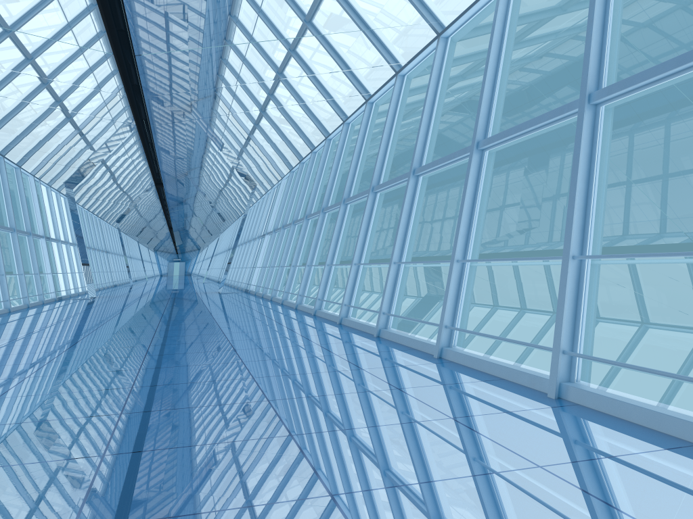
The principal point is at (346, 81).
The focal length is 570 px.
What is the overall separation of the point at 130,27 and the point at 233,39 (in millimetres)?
1433

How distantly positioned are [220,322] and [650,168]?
1785 inches

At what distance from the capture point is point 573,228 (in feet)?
14.5

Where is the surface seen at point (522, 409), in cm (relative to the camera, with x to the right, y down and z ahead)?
(115, 214, 374)

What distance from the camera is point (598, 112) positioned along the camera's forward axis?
189 inches

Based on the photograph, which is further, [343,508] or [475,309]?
[475,309]

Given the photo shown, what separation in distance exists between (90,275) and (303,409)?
72.7 feet

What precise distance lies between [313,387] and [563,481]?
2514 mm

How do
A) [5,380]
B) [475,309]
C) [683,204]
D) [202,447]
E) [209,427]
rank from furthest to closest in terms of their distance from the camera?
1. [683,204]
2. [475,309]
3. [5,380]
4. [209,427]
5. [202,447]

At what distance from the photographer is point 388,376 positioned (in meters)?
4.94

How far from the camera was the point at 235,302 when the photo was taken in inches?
644

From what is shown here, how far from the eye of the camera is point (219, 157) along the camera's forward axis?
1584 centimetres

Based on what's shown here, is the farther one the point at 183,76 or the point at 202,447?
the point at 183,76

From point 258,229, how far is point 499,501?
22189 mm

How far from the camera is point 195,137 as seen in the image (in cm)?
1278

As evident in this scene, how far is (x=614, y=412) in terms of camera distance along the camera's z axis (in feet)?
11.5

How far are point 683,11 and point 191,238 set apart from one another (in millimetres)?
51514

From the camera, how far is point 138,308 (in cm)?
1496

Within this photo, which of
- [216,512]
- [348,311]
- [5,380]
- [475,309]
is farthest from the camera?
[475,309]

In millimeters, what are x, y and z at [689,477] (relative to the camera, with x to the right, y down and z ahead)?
(1503, 1736, 2507)

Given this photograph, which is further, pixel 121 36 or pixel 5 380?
pixel 121 36

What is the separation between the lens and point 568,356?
4.13m

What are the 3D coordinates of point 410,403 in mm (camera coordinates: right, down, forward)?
(443, 2238, 3969)
